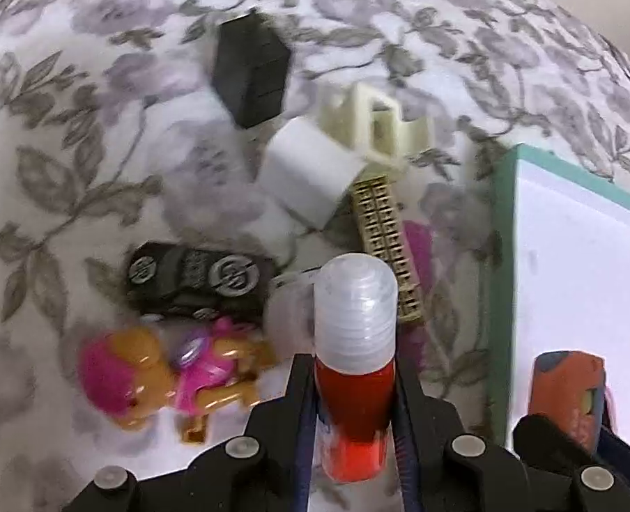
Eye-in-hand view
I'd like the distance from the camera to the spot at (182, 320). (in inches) approx. 7.6 inches
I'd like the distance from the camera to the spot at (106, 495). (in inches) approx. 2.6 inches
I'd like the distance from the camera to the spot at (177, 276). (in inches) approx. 6.9 inches
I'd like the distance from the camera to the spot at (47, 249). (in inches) approx. 7.4 inches
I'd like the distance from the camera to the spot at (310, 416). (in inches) approx. 4.0 inches
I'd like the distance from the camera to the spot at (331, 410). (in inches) approx. 4.2 inches
